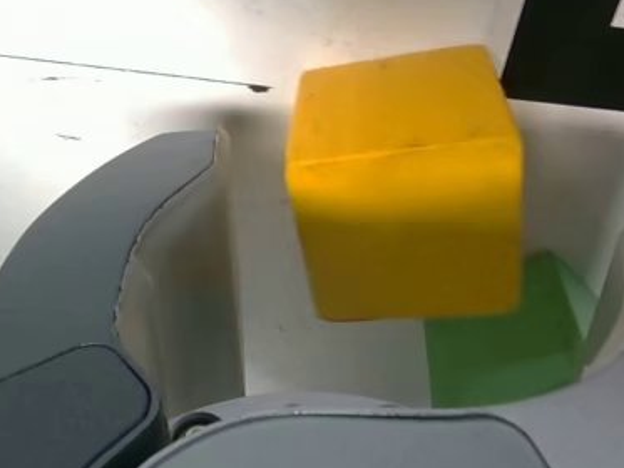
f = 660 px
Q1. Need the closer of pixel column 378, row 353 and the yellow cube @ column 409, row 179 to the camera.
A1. The yellow cube @ column 409, row 179.

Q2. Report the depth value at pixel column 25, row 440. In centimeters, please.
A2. Roughly 6.4 cm.

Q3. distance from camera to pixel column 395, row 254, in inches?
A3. Roughly 4.8 in.

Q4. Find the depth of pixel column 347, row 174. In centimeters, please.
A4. Roughly 11.3 cm.

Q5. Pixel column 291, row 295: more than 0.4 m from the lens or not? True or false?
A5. False.

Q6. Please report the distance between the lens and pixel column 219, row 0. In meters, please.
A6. Roughly 0.135 m.

